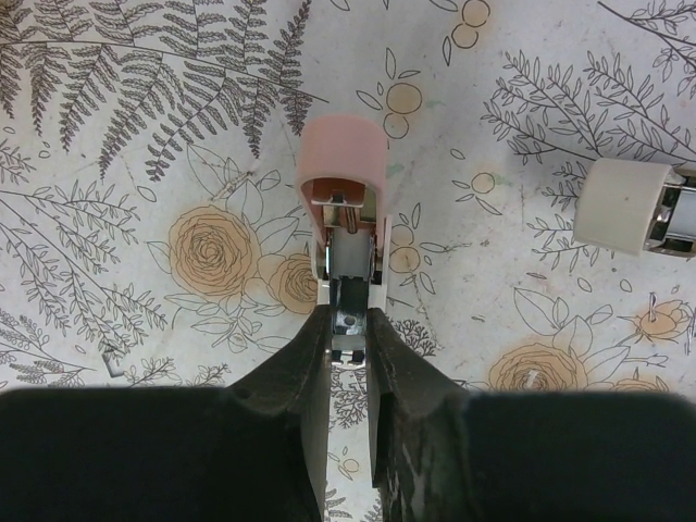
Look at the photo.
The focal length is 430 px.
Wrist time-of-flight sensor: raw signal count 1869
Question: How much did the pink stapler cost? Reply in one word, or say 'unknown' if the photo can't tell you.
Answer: Unknown

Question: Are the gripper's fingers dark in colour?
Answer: Yes, the gripper's fingers are black or very dark grey.

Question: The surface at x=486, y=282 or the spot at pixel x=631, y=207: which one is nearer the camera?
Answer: I'd say the spot at pixel x=631, y=207.

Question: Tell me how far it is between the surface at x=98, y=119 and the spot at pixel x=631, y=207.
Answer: Best guess: 0.187 metres.

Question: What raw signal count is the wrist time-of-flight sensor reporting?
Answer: The wrist time-of-flight sensor is reporting a raw signal count of 1869.

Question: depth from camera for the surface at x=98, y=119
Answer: The surface at x=98, y=119 sits about 0.169 metres away.

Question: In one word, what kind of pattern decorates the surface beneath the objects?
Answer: Floral

